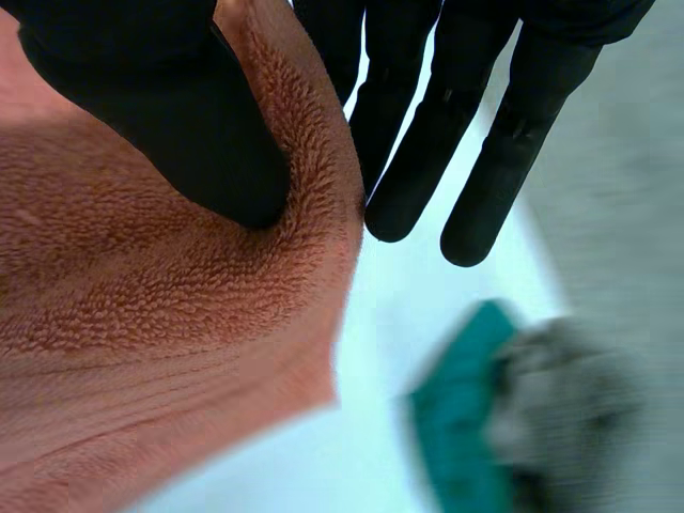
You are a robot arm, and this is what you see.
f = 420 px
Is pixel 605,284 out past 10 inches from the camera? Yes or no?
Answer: yes
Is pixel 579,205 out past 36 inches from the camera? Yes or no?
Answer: no
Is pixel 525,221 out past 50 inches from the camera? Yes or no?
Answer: no
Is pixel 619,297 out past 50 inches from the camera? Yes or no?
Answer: no
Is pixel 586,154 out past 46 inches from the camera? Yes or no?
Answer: no
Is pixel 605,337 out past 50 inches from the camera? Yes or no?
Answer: no
